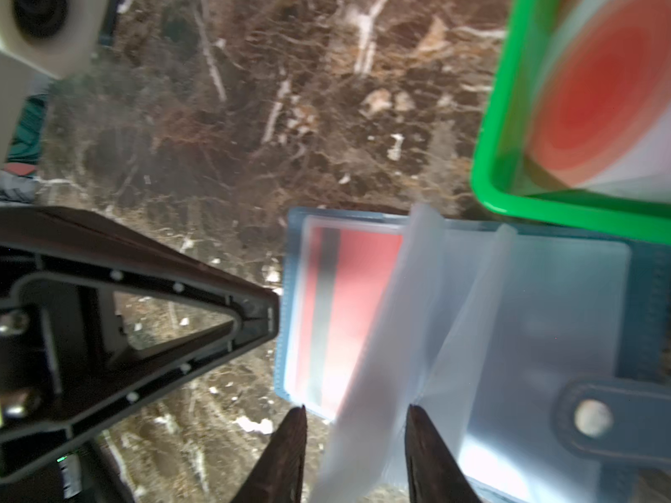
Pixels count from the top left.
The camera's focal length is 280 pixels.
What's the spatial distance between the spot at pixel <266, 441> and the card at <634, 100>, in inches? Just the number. 8.6
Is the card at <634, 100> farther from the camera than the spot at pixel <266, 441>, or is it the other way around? spot at pixel <266, 441>
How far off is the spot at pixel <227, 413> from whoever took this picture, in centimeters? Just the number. 19.7
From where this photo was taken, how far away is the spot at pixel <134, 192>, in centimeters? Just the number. 27.5
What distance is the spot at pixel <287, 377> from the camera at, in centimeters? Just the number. 17.0
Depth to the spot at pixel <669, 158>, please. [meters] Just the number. 0.058
